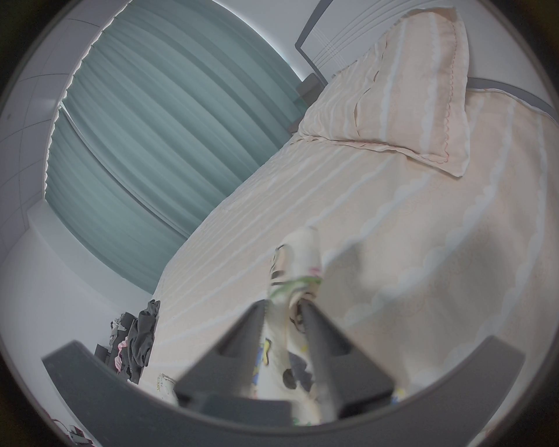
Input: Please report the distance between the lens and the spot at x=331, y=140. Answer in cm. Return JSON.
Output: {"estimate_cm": 39.1}
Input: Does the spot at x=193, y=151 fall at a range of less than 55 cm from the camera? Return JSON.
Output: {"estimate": false}
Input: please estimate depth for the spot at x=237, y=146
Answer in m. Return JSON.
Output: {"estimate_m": 1.106}
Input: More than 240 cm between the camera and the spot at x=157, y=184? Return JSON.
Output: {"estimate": false}
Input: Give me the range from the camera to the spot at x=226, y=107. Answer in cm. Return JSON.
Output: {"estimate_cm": 93.5}
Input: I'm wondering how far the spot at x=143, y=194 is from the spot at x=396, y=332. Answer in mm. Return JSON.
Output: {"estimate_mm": 1752}
